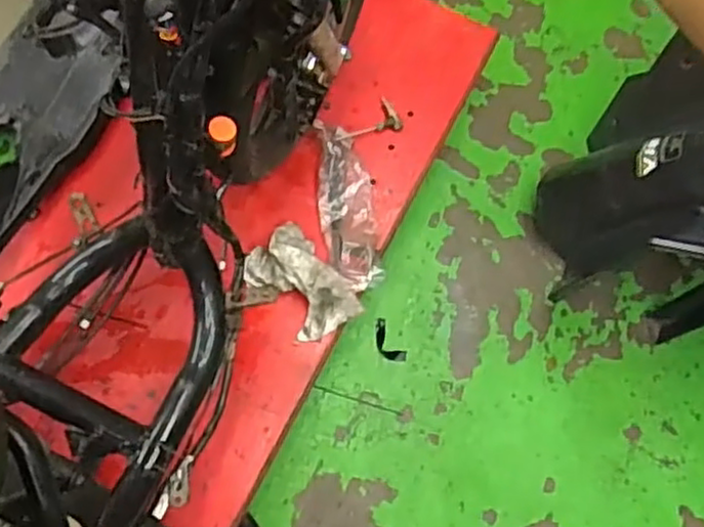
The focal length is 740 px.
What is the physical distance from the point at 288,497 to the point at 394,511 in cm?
17.8

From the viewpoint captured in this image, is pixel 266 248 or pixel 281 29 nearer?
pixel 281 29

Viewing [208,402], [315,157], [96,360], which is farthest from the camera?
[315,157]

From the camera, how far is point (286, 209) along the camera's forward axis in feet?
4.13

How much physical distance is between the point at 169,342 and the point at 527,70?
95.8 centimetres

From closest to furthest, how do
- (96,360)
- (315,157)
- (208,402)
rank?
(208,402)
(96,360)
(315,157)

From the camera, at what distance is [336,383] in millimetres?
1315

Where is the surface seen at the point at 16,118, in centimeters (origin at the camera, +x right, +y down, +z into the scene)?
(-61.4, -26.7, 132.2)

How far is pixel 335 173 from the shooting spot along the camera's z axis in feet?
4.16

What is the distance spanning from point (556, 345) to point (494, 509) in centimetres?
31.8

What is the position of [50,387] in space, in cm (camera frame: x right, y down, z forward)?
(-36.8, 15.2, 88.5)

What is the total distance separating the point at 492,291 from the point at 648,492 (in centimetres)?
43.4

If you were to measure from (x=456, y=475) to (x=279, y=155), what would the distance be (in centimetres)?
61.6

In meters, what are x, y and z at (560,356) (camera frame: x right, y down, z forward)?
(0.379, 0.170, 1.371)

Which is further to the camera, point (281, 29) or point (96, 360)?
point (96, 360)

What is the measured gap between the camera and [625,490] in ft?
4.27

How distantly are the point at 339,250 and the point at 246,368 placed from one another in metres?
0.25

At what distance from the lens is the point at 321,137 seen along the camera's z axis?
128.2cm

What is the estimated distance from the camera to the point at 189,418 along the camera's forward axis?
0.92m

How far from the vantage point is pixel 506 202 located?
146.4 cm

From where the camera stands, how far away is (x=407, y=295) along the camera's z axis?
1.38m

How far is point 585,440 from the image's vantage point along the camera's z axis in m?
1.33

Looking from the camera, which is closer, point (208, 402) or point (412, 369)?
point (208, 402)
